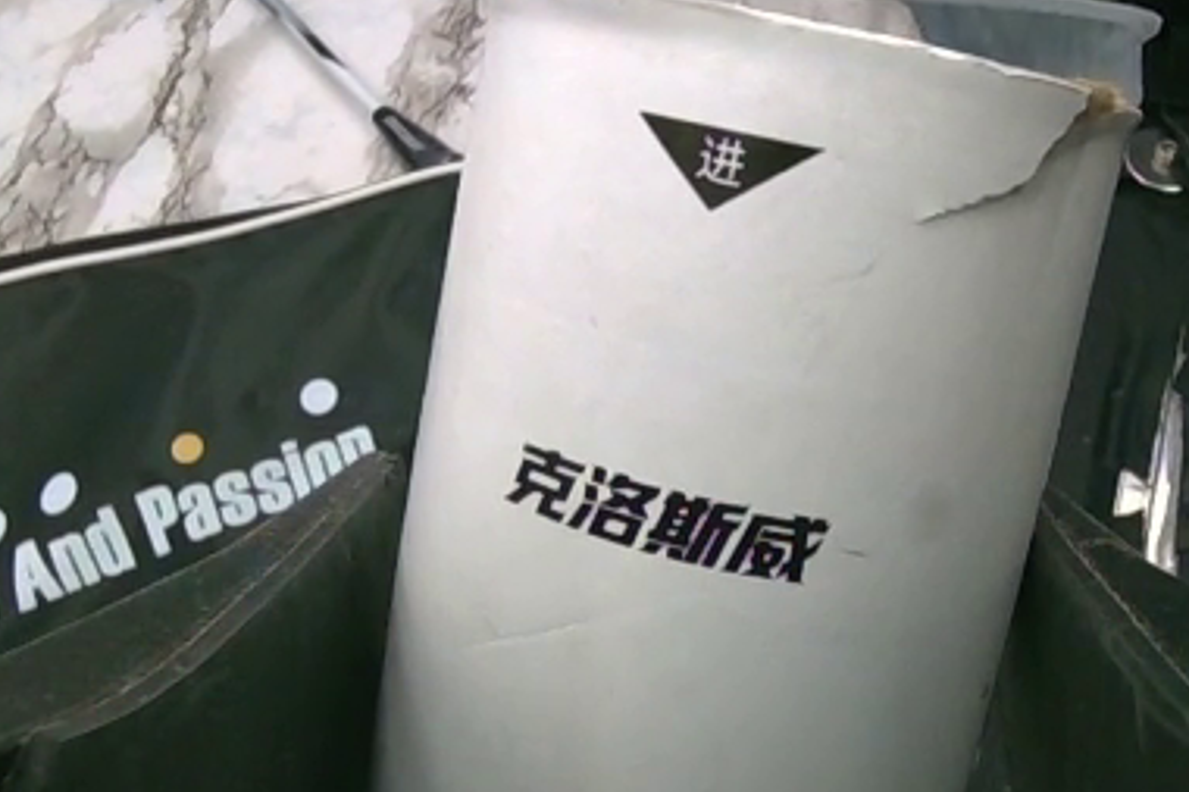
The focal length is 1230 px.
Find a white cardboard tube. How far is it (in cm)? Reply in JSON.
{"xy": [771, 258], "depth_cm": 9.2}
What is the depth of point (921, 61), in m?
0.089
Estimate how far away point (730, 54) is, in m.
0.090
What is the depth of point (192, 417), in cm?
35.3
